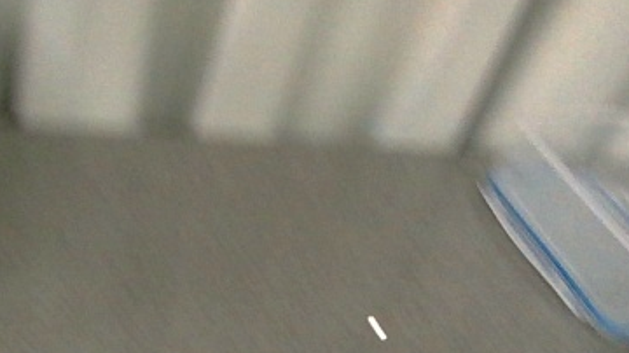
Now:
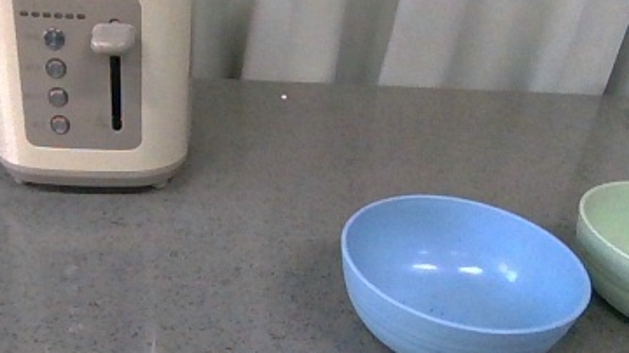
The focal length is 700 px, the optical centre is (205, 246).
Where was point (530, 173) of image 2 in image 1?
[363, 309]
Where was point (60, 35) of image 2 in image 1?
out of view
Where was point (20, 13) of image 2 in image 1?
out of view
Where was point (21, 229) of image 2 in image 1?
out of view
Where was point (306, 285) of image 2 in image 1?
out of view
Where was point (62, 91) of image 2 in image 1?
out of view
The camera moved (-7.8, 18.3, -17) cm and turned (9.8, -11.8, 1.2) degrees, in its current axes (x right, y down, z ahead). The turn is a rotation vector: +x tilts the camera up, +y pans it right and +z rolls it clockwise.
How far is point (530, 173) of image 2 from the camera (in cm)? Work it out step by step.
Match in image 1: (363, 309)
Lens distortion: small
Corrected for the turn = (363, 309) rotated by (-9.8, 11.8, -1.2) degrees = (535, 437)
Shift in y = 437 - 173 = 264 px
Pixels from centre = 437 - 246 = 191 px
Depth = (focal length * move down - pixels from centre * move ahead) / shift = (700 * 18.3 - 191 * (-17)) / 264 = (12810 - (-3247)) / 264 = 16057 / 264 = 60.8 cm
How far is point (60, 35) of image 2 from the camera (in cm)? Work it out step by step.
Match in image 1: out of view, so can't triangulate
Depth by eye: about 46.4 cm
